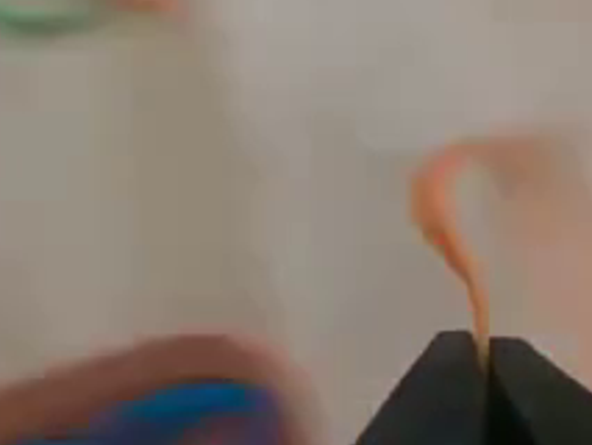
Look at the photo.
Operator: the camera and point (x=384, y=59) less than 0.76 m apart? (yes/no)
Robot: Yes
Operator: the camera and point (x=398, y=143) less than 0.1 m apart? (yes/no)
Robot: No
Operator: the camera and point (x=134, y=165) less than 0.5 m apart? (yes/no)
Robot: Yes
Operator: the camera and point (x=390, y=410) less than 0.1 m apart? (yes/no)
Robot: Yes
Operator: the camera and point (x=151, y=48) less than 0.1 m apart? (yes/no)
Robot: No
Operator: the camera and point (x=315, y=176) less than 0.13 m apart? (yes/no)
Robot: No
